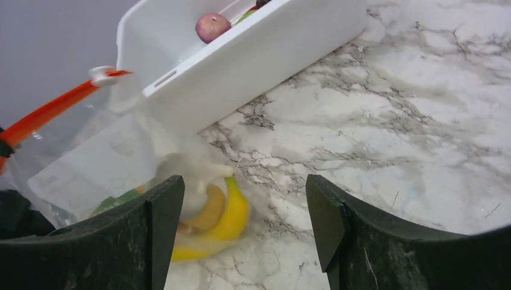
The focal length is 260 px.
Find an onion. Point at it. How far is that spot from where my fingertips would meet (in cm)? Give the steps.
Where the fingertips would meet: at (245, 179), depth ≈ 14.9 cm
Onion: at (212, 27), depth ≈ 54.4 cm
Forward = object depth - fingertip depth = 54.4 - 14.9 = 39.5 cm
Right of the fingertips ≈ -8.7 cm
Down from the fingertips ≈ -26.7 cm
Straight-line distance = sqrt(forward^2 + right^2 + down^2) = sqrt(39.5^2 + (-8.7)^2 + (-26.7)^2) = 48.5 cm
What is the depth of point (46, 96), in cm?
68.4
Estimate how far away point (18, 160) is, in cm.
21.8
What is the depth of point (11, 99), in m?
0.642
